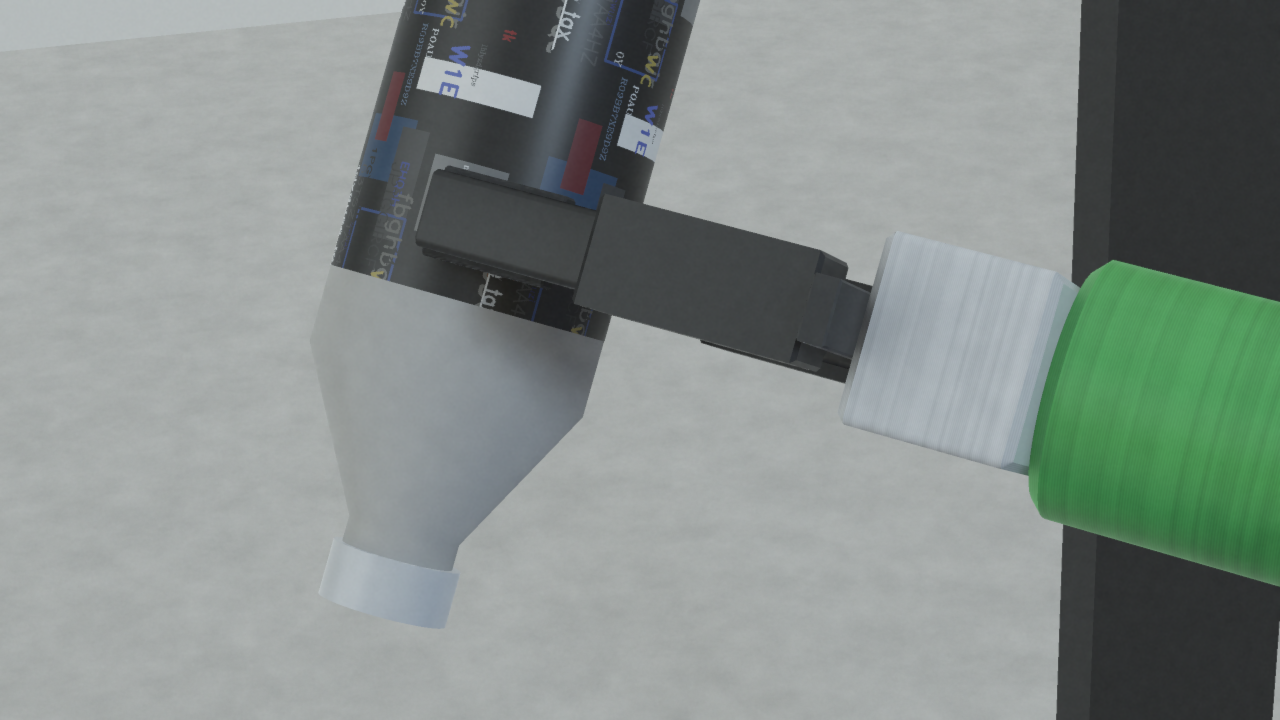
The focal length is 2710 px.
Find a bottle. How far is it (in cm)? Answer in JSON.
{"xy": [454, 337], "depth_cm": 58.6}
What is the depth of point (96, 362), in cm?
323.4
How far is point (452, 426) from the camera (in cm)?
59.1
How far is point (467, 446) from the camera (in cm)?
59.4
